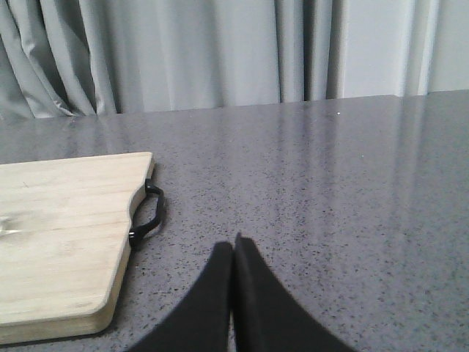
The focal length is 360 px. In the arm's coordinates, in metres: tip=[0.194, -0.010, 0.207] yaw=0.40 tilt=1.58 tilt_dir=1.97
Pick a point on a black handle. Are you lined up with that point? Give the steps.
Black handle: at (137, 232)
Spot straight below the gripper: below the image
Error right in the image ≈ -0.086 m
Error up in the image ≈ 0.156 m
Image right, in the arm's axes = (cos(yaw), sin(yaw)) = (cos(0.40), sin(0.40)) = (0.921, 0.389)
Image up, in the arm's axes = (-sin(yaw), cos(yaw)) = (-0.389, 0.921)
Move = error right * image right + error up * image up = -0.086 * (0.921, 0.389) + 0.156 * (-0.389, 0.921) = (-0.140, 0.110) m
New position = tip + move = (0.194, -0.010) + (-0.140, 0.110) = (0.054, 0.100) m
Length of the move = sqrt((-0.140)^2 + 0.110^2) = 0.178 m
Lined up (within 0.02 m)? 0.178 >= 0.02, so no
